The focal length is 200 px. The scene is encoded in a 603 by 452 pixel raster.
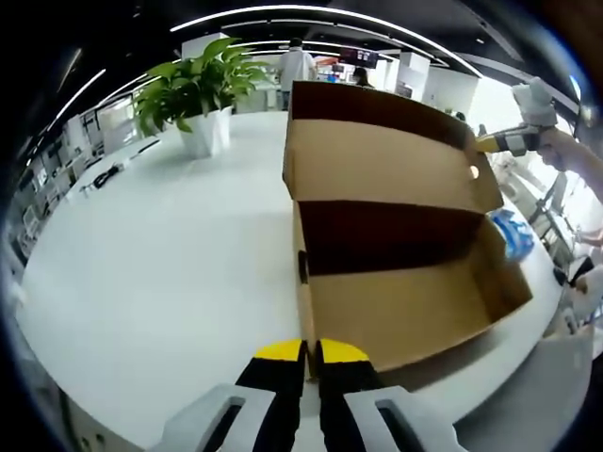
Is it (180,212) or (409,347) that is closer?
(409,347)

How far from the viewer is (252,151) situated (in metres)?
0.47

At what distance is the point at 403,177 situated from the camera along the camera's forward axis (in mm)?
216

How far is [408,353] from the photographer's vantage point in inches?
6.80

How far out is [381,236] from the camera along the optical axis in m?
0.23

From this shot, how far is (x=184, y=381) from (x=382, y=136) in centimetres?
38.4

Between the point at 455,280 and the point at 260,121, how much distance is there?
85.5 centimetres

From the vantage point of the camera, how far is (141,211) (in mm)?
301

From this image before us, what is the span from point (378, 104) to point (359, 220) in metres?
0.17

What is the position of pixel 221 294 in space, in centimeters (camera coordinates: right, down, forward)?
(-10.7, 5.4, 21.6)

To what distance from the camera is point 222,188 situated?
1.152 ft

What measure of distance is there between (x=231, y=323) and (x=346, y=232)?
6.43 inches

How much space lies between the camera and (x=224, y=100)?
1.186ft

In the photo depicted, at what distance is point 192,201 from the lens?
0.32 meters

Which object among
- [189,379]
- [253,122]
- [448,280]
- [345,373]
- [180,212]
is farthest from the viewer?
[253,122]

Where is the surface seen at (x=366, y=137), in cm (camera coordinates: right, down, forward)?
(7.0, -14.5, 22.6)

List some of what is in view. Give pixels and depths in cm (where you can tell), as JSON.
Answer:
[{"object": "shoe box", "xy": [396, 273], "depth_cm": 23.3}, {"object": "potted plant", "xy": [200, 89]}, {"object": "table", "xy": [151, 273], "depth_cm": 21.8}]

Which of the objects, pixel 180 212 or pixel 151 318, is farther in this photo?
pixel 180 212
